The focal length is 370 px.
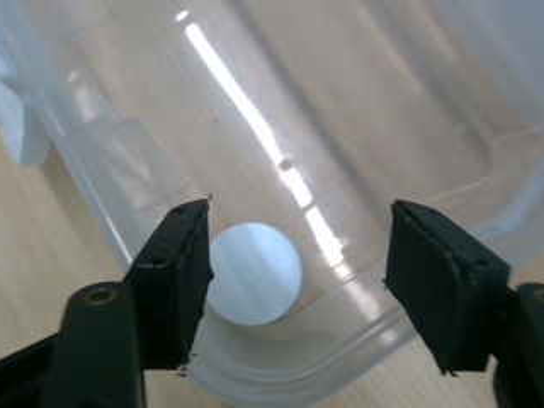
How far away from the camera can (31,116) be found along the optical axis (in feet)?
0.44

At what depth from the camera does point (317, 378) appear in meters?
0.11

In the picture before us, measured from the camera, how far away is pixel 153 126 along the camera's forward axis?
0.21 m

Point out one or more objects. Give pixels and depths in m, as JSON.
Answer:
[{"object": "box", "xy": [383, 128], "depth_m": 0.218}]

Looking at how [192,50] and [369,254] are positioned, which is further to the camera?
[192,50]

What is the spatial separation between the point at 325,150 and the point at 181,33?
115 millimetres

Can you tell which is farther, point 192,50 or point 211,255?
point 192,50

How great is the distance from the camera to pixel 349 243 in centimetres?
20.5

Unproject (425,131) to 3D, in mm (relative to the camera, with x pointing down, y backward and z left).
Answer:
(-43, -219, -91)

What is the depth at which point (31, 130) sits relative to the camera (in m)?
0.14

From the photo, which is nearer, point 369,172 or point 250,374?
point 250,374

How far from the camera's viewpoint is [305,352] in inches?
7.65

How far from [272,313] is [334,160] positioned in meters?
0.09

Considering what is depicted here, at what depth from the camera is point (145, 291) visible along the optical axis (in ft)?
0.23

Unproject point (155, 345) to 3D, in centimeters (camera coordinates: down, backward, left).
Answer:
(2.8, -7.3, 2.3)

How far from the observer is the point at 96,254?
0.20 m

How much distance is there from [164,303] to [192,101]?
17.0 cm

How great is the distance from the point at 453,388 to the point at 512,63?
0.639 ft
